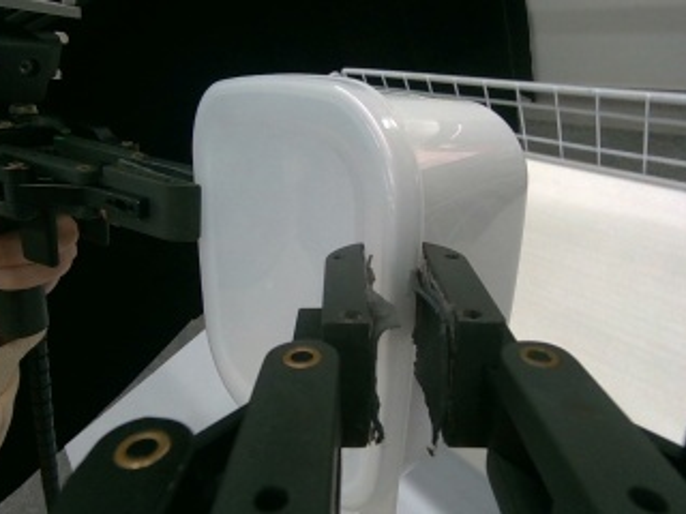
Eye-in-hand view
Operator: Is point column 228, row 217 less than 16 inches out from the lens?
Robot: yes
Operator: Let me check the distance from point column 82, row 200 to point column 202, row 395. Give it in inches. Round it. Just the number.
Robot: 16
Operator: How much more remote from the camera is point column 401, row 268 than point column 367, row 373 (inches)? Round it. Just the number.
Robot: 1
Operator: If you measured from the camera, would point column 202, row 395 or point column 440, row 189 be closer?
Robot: point column 440, row 189
